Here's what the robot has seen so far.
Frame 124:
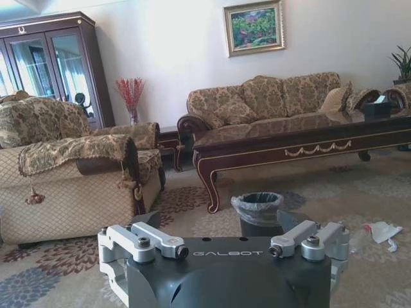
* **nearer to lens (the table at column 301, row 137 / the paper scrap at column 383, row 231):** the paper scrap
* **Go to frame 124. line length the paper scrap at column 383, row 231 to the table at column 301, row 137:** 71cm
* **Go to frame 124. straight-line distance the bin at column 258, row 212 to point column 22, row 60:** 368cm
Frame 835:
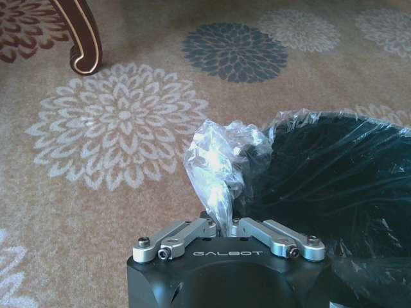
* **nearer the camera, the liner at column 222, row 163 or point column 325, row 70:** the liner at column 222, row 163
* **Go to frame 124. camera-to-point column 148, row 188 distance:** 195cm
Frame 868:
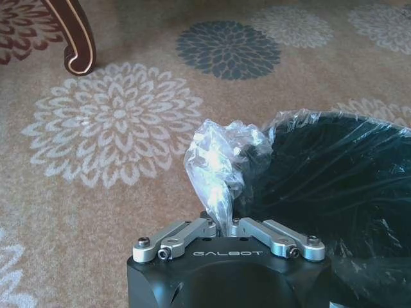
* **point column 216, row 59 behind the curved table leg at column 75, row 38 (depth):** 19cm
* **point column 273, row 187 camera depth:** 24cm
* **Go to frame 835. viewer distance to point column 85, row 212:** 51cm
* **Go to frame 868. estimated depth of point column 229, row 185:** 18cm
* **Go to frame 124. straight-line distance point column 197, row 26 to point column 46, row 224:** 307cm
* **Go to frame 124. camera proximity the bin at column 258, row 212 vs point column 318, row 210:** the bin at column 258, row 212
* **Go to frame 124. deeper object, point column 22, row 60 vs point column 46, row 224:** point column 22, row 60
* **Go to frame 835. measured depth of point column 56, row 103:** 67cm
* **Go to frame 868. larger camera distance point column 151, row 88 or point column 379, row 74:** point column 379, row 74
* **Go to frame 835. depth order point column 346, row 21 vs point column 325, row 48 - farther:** point column 346, row 21
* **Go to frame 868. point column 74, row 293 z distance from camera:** 43cm
